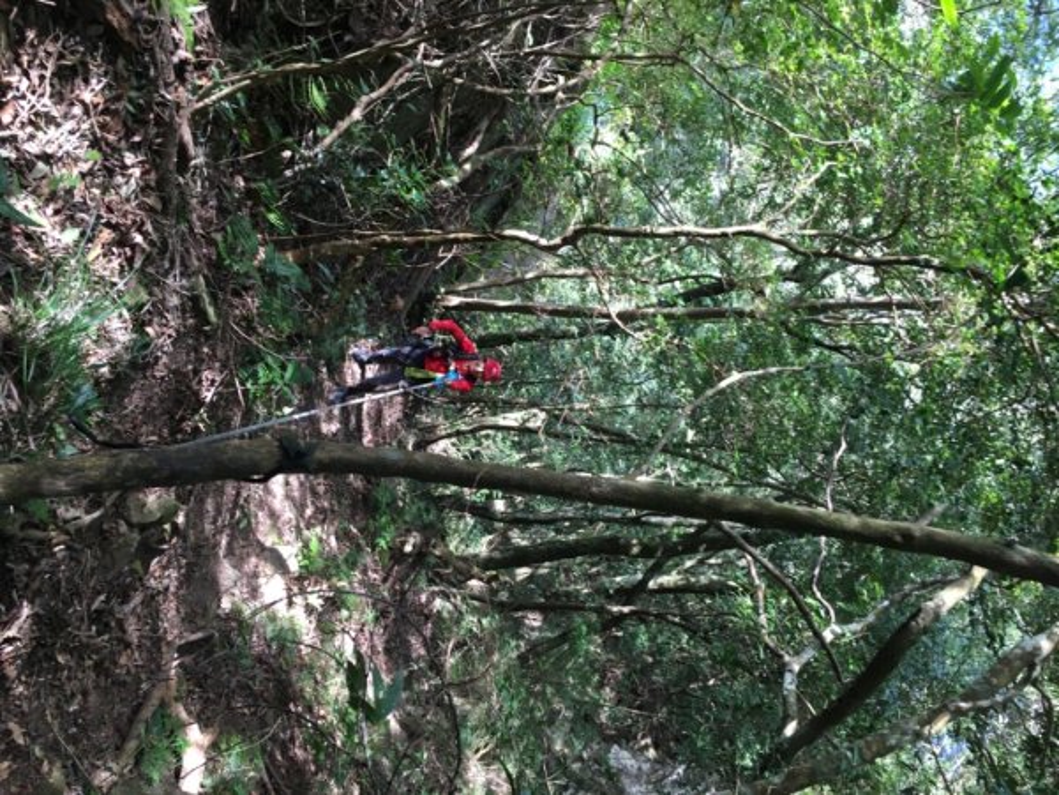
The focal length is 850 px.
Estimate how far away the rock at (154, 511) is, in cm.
480.1
